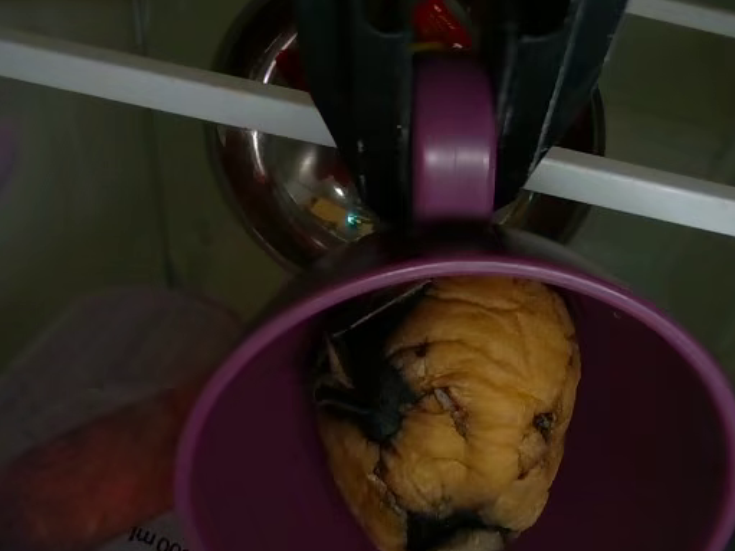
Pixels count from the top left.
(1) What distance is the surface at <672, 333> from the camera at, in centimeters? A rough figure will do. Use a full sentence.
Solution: The range from the camera to the surface at <672, 333> is 8cm.
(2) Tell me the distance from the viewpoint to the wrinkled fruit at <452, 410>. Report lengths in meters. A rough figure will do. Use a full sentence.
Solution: The distance from the camera to the wrinkled fruit at <452, 410> is 0.10m.
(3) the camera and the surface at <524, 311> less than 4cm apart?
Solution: no
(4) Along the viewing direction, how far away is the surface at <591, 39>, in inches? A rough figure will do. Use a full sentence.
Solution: The z-distance from the camera to the surface at <591, 39> is 3in.
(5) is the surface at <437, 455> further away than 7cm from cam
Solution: yes
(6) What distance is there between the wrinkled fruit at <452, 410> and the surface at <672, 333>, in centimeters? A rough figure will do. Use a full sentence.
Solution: Taking depth into account, the wrinkled fruit at <452, 410> and the surface at <672, 333> are 4cm apart.
